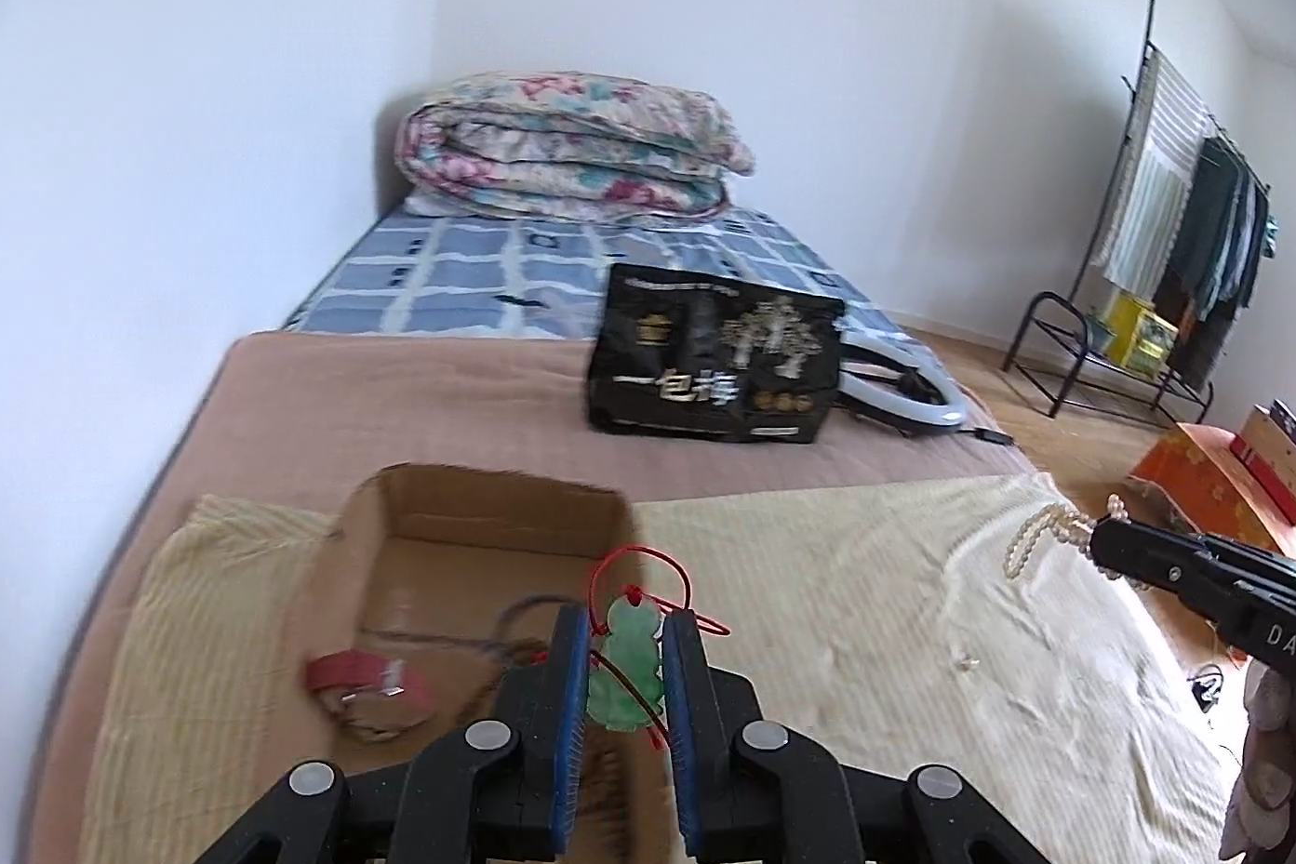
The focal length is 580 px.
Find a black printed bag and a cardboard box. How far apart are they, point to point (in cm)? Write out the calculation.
Black printed bag: at (710, 356), depth ≈ 50.2 cm
Cardboard box: at (435, 550), depth ≈ 37.1 cm
Offset across the image ≈ 25.8 cm
Depth offset = 50.2 − 37.1 = 13.1 cm
Distance = √(offset across the image² + depth offset²) = √(25.8² + 13.1²) = 28.9 cm
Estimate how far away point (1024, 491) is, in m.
0.558
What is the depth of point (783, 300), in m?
0.489
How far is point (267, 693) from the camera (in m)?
0.267
